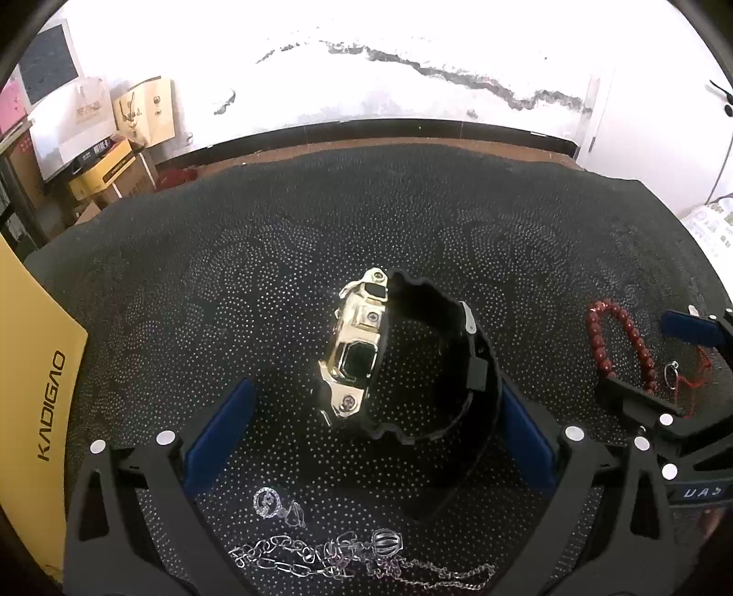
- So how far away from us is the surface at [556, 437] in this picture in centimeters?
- 6.3 cm.
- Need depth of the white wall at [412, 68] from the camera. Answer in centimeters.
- 96.9 cm.
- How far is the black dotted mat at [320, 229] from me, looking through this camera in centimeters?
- 17.2 cm.
